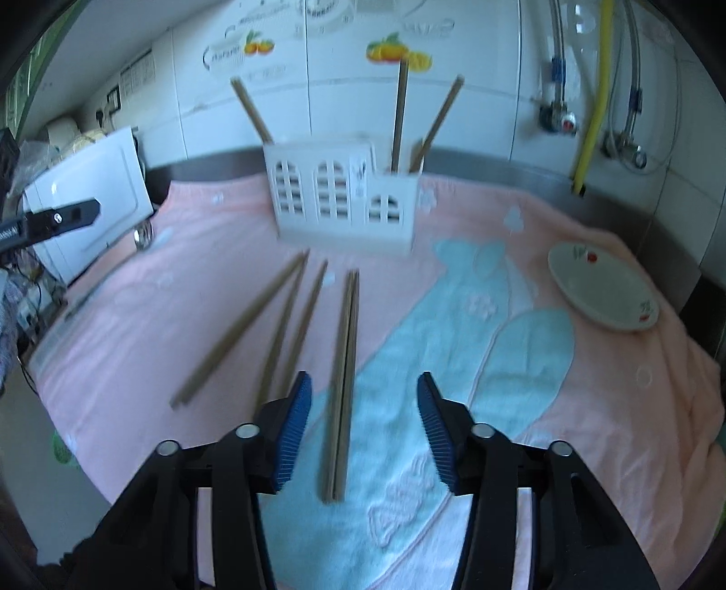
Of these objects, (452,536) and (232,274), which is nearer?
(452,536)

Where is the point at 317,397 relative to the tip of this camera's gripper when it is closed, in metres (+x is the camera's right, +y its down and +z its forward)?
(-0.036, 0.032, 0.078)

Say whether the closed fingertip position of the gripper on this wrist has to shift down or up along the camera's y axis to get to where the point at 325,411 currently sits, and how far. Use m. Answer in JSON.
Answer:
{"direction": "down", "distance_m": 0.041}

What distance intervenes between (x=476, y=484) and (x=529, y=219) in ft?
1.39

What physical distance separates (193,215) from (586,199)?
71.9cm

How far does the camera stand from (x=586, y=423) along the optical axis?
16.6cm

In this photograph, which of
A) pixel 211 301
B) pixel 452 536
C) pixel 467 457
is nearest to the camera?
pixel 467 457

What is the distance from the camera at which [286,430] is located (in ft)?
0.27

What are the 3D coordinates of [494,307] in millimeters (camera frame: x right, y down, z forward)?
(143, -1, 277)

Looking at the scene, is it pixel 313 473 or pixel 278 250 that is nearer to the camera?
pixel 313 473

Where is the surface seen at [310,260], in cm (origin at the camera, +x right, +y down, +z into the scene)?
(-6.4, -6.1, 34.0)

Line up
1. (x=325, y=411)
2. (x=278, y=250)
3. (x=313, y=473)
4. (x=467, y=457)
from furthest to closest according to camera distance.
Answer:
(x=278, y=250) → (x=325, y=411) → (x=313, y=473) → (x=467, y=457)

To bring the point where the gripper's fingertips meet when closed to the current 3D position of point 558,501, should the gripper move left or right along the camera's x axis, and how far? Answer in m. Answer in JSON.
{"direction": "right", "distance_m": 0.048}

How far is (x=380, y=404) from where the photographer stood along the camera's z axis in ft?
0.66

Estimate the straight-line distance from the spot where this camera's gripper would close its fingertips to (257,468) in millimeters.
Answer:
71

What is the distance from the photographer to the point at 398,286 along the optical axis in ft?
0.99

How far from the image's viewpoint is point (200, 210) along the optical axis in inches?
18.93

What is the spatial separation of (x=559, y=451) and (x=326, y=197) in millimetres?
322

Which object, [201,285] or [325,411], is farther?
[201,285]

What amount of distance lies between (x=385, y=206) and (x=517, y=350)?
209 mm

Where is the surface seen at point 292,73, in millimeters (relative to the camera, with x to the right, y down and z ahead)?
(-116, -392, 332)

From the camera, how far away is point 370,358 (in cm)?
23.4

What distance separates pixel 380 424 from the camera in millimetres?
190

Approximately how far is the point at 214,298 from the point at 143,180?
1.583ft

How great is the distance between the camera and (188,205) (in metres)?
0.51

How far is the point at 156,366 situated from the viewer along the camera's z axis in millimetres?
222

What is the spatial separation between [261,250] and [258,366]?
0.20m
